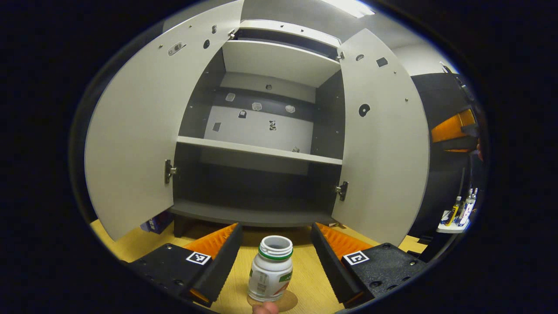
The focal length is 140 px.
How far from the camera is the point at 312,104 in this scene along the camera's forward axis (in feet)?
2.097

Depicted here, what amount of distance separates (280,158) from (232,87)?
43.2cm

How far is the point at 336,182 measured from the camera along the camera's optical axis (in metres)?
0.385

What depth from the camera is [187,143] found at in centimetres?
28.0

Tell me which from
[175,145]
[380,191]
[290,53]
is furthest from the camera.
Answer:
[290,53]

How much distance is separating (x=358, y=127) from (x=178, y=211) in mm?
528

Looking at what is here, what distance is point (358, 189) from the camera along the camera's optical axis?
11.53 inches

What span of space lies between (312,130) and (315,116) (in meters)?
0.079

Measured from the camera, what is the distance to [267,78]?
0.576 meters

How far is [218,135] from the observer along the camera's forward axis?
1.779ft

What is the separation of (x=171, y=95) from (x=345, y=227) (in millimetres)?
787

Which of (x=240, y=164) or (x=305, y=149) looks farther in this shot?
(x=305, y=149)

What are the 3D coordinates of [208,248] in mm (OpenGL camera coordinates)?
(-57, -84, -81)

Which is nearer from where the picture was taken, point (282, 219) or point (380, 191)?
point (380, 191)

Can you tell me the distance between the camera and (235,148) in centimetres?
30.6

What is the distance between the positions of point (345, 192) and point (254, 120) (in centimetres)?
47.2

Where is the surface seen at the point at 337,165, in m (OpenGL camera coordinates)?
(0.179, -0.026, -0.398)

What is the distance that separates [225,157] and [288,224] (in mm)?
354

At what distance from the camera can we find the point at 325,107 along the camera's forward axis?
528mm

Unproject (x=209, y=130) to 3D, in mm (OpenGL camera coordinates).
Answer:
(-292, 136, -529)

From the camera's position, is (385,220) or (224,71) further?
(224,71)

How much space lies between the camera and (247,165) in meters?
0.527

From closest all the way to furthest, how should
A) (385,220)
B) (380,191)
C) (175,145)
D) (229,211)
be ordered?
(385,220)
(380,191)
(175,145)
(229,211)
